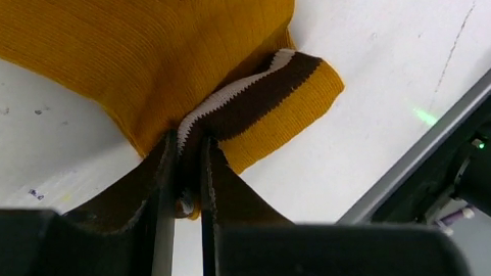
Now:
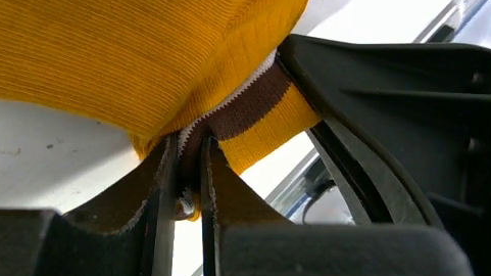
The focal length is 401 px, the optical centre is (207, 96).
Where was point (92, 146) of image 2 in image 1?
[83, 122]
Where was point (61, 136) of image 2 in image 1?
[48, 103]
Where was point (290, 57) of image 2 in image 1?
moved
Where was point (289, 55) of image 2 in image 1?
moved
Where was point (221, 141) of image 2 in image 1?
moved
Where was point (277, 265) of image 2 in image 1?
on the gripper
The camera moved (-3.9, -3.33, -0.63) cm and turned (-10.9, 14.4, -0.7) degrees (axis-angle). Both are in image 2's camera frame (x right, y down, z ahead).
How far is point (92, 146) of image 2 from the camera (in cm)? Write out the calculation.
Same point in image 1: (83, 122)
Lens distortion: small
Corrected for the turn = (83, 122) rotated by (10.9, -14.4, 0.7) degrees = (-41, 41)
Parallax in x = -41 - 92 = -133 px
Pixels from centre = -41 - 207 = -248 px
Depth = (focal length · move right - pixels from centre · move ahead) / parallax = (401 · (-3.9) - (-248) · (-0.63)) / (-133) = (-1563.9 - 156.24) / (-133) = -1720.14 / (-133) = 12.9 cm
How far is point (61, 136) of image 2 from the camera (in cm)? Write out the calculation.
Same point in image 1: (48, 103)
Lens distortion: small
Corrected for the turn = (48, 103) rotated by (10.9, -14.4, 0.7) degrees = (-89, 18)
Parallax in x = -89 - 61 = -150 px
Pixels from centre = -89 - 207 = -296 px
Depth = (focal length · move right - pixels from centre · move ahead) / parallax = (401 · (-3.9) - (-296) · (-0.63)) / (-150) = (-1563.9 - 186.48) / (-150) = -1750.38 / (-150) = 11.7 cm
